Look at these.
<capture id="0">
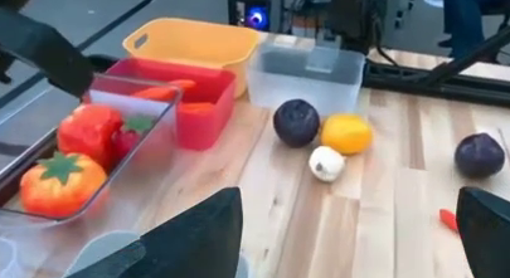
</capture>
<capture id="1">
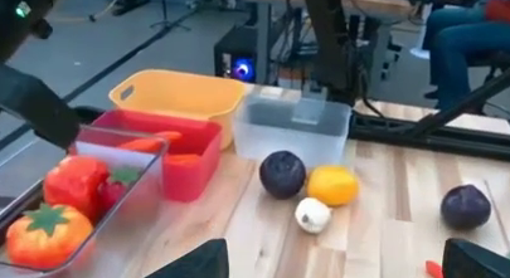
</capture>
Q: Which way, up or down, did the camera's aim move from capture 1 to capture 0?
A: down
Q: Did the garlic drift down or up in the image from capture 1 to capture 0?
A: up
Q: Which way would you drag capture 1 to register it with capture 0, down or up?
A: up
